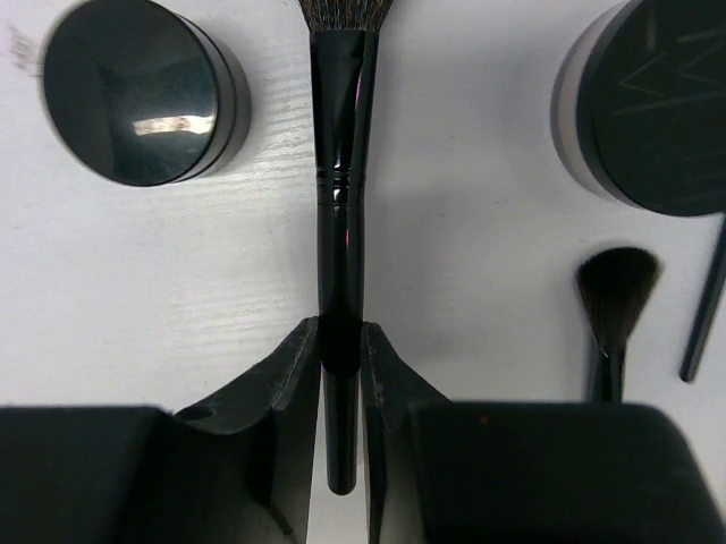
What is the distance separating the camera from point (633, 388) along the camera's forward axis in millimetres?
163

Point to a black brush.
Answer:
(343,136)

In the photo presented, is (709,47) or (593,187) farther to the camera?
(593,187)

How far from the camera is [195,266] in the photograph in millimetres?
151

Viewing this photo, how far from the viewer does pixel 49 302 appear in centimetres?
15.6

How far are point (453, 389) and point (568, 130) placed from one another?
95 mm

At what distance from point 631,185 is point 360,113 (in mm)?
74

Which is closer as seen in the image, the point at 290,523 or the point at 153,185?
the point at 290,523

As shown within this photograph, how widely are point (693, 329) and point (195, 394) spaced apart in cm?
18.2

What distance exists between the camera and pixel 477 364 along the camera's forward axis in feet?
0.527

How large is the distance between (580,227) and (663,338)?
54 millimetres

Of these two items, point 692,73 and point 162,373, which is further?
point 162,373

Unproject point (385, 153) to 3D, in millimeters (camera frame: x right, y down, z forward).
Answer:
(8, -39, 138)

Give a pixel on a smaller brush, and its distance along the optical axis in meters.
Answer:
(618, 295), 0.143 meters

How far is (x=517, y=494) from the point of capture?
0.099 feet

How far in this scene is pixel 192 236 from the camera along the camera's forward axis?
148mm

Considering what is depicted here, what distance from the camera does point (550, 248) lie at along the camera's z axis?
14.6cm

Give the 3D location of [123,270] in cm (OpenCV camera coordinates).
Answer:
(-8.1, -0.3, 15.2)

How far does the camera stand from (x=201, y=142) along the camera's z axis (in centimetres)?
11.0
